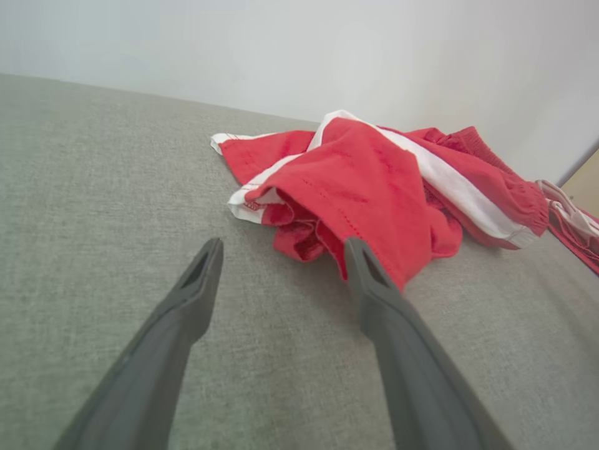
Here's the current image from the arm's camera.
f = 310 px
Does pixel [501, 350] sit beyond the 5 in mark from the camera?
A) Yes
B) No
A) Yes
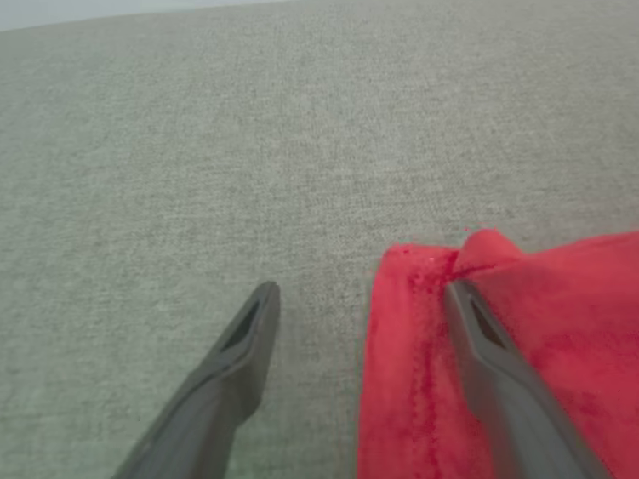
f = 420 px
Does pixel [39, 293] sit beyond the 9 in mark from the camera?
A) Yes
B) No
B) No
